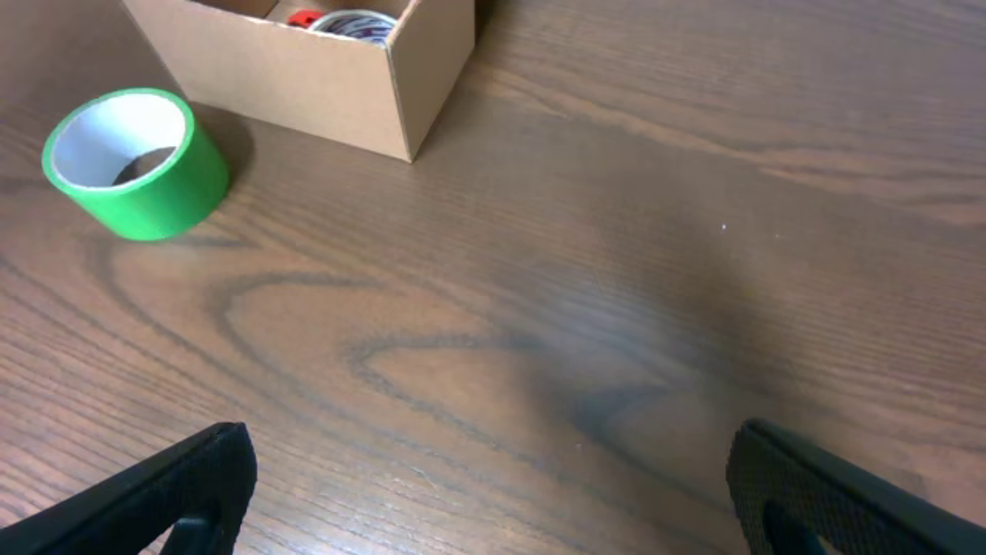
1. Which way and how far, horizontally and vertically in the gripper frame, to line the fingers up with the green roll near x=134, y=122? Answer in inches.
Left by 9.6 inches and up by 1.0 inches
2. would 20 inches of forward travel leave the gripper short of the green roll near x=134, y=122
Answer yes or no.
No
